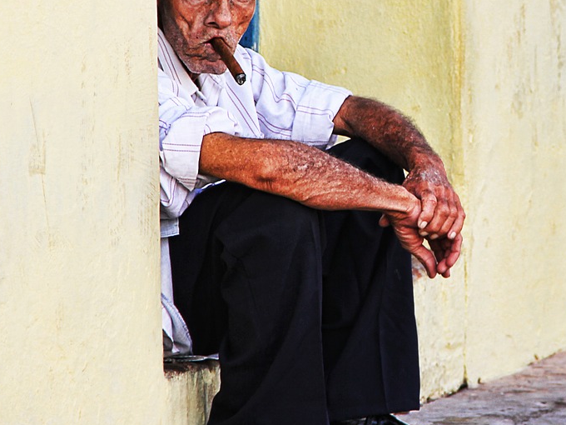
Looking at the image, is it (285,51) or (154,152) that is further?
(285,51)

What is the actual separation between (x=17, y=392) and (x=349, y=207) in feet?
3.38

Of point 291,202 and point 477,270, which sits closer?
point 291,202

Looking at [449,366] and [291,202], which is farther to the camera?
[449,366]

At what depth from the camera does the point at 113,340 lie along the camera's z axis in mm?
6439

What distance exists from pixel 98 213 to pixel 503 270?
115 inches

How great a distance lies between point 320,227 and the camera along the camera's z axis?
22.3 ft

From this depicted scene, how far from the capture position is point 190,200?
23.0ft

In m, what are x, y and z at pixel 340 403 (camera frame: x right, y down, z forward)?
(0.13, 0.42, 6.93)

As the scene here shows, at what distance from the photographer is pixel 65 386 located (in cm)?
618

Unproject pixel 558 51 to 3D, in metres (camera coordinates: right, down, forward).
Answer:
(0.83, -0.48, 9.45)

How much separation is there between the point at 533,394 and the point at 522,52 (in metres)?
1.07

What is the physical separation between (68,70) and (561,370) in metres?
3.40

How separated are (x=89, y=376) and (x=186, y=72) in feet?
3.95

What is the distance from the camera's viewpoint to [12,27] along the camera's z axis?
5.85 meters

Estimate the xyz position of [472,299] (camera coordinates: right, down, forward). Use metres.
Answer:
(0.53, 0.24, 8.84)

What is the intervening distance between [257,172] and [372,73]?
230 cm

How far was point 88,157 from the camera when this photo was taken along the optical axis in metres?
6.27

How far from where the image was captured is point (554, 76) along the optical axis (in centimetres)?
943

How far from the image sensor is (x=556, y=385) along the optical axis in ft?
29.1

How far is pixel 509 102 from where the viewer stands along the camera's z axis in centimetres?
904

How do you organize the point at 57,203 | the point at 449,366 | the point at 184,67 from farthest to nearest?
the point at 449,366
the point at 184,67
the point at 57,203

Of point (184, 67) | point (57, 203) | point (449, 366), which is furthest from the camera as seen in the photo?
point (449, 366)
